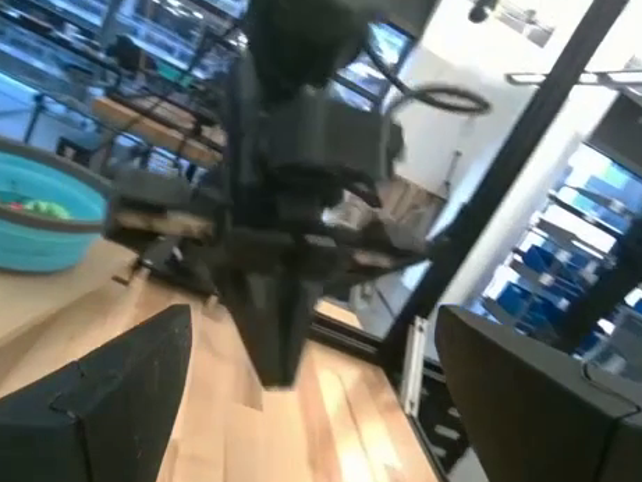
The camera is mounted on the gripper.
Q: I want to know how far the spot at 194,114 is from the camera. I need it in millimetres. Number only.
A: 2105
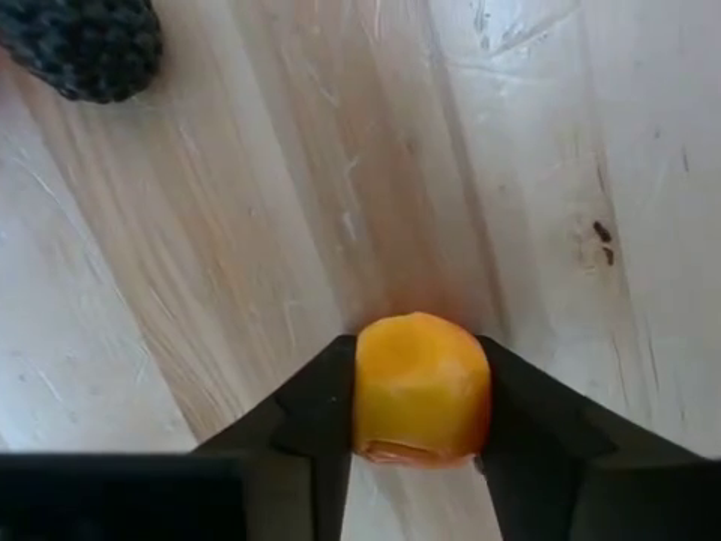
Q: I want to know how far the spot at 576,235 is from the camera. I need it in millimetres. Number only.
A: 99
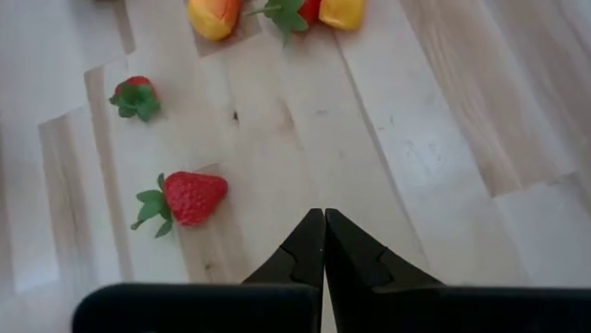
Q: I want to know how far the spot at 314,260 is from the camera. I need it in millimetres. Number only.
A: 68
